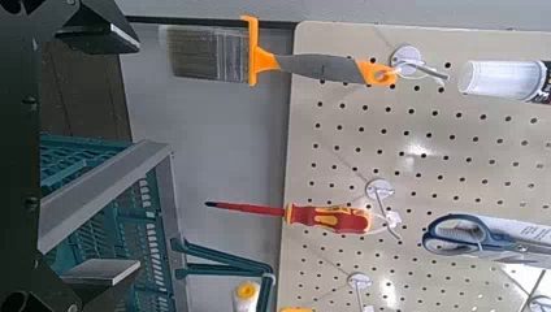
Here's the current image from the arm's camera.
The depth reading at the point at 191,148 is 452mm.
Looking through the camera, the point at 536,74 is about 245mm away.
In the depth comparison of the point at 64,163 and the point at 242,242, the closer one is the point at 64,163.
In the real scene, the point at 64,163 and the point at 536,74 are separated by 420mm, point to point.
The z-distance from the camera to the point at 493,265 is 427mm.
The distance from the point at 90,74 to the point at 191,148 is 167mm.
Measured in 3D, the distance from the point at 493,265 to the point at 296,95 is 396mm.
